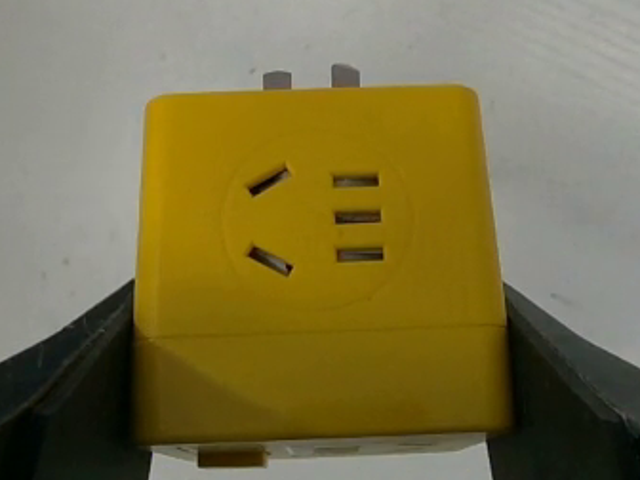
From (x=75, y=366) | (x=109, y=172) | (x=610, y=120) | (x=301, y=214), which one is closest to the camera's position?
(x=75, y=366)

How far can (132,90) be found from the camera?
340 millimetres

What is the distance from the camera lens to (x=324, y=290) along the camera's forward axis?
11.7 cm

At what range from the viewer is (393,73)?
30.3 cm

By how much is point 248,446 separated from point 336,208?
0.130 feet

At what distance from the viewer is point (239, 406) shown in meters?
0.11

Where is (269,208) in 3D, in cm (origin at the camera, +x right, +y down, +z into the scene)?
(-0.8, -0.5, 12.1)

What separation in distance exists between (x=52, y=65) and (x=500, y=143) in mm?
210

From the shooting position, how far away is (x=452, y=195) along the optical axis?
0.400ft

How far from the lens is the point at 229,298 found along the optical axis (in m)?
0.12

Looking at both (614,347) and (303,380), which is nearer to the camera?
(303,380)

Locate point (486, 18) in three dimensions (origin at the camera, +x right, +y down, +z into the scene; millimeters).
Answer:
(65, -87, 288)

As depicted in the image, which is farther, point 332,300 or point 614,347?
point 614,347

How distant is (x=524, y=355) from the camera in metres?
0.11

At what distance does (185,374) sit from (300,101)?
1.91 inches

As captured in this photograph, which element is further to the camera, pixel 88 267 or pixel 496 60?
pixel 88 267

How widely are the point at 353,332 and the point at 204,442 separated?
27 millimetres

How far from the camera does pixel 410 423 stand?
0.367ft

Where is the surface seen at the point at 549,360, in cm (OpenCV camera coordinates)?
(3.0, 1.6, 9.9)

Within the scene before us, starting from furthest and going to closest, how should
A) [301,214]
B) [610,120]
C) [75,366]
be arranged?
[610,120] > [301,214] > [75,366]

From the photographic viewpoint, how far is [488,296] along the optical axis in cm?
11.9

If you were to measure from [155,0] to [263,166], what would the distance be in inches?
9.28

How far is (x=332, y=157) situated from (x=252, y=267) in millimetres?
23
